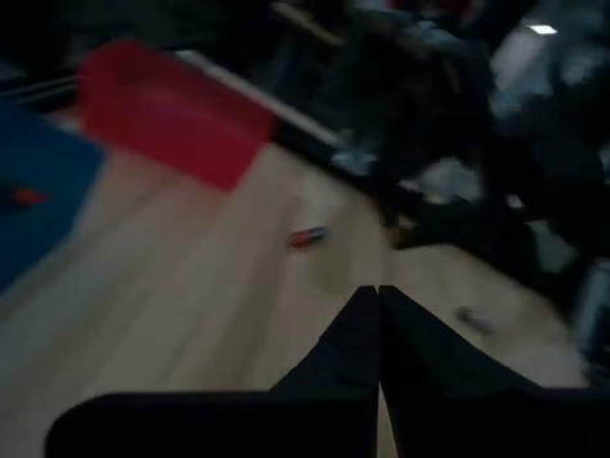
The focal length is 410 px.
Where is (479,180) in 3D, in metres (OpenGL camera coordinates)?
(0.127, 0.035, -0.288)

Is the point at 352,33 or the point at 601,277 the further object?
the point at 352,33

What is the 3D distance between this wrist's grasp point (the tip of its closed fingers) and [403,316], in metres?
0.026

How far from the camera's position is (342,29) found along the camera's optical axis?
2570 mm

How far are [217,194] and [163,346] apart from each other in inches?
8.14

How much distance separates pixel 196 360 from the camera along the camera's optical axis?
0.936 ft

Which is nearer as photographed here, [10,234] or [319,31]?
[10,234]

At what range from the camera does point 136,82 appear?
506 mm

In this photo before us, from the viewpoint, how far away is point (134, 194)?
390mm

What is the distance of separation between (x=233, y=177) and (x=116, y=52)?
0.182 metres

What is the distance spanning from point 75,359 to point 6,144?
0.174 meters

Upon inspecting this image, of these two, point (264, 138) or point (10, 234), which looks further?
point (264, 138)

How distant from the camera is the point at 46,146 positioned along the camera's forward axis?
0.314 meters

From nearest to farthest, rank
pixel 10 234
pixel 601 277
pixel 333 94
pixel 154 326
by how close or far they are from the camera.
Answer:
pixel 10 234 → pixel 154 326 → pixel 601 277 → pixel 333 94

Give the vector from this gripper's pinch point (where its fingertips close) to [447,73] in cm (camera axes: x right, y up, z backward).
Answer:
(7.0, 11.8, -14.3)

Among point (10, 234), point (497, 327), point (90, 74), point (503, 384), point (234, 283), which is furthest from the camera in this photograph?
point (497, 327)

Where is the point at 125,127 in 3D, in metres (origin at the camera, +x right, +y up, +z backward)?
(-0.177, 0.100, -0.423)

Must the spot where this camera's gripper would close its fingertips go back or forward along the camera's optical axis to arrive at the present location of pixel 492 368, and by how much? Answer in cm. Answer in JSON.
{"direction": "back", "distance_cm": 4.8}

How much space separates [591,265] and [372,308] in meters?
0.709

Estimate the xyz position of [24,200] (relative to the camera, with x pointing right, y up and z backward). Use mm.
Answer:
(-204, 21, -318)

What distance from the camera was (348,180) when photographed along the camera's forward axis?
640 millimetres

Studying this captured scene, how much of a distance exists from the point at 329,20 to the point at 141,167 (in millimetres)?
2492

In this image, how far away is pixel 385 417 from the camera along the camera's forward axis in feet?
1.046

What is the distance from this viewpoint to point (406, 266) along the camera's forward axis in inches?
20.78

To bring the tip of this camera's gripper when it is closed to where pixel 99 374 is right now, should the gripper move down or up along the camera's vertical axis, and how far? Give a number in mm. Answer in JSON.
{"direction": "down", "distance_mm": 65}

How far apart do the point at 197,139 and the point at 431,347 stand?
399 mm

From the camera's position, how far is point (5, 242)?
0.229 m
